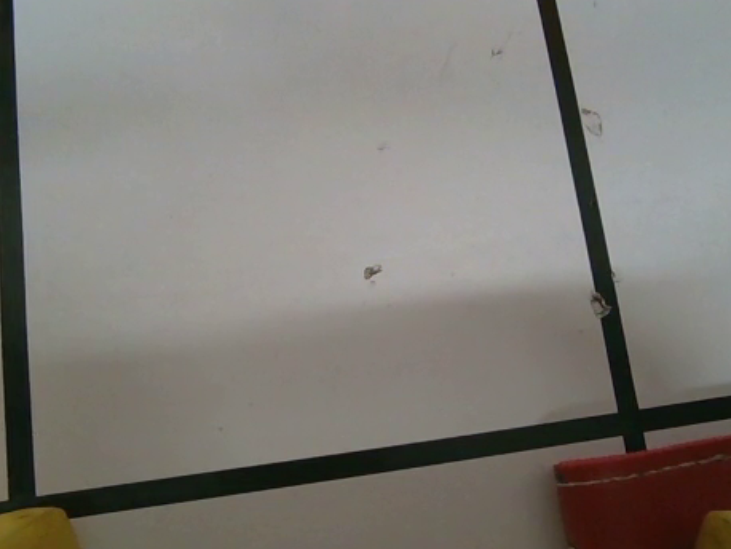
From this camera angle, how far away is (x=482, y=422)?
0.104 metres

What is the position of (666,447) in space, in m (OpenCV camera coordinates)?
(0.048, 0.027, 0.098)

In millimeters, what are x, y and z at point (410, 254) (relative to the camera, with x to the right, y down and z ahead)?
(8, -3, 110)

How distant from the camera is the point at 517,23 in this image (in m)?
0.124

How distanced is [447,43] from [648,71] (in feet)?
0.132

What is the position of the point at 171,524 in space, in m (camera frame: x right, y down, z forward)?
(-0.030, 0.039, 0.095)

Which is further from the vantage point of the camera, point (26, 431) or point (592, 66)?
point (592, 66)

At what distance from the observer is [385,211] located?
0.111 meters

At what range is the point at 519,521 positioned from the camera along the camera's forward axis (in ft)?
0.332

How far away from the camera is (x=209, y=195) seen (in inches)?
4.27

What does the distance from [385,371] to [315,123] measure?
0.149 ft

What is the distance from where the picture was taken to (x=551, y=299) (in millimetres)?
111

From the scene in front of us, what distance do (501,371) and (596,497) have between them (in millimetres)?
25

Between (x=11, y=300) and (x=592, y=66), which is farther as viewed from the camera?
(x=592, y=66)

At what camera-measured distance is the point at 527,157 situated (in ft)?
0.384

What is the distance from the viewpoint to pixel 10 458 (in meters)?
0.095

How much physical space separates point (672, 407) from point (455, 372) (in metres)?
0.040

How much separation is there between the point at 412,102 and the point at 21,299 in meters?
0.074

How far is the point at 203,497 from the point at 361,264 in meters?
0.046

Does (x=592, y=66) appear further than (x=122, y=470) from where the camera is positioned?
Yes

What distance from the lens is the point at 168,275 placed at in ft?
0.342
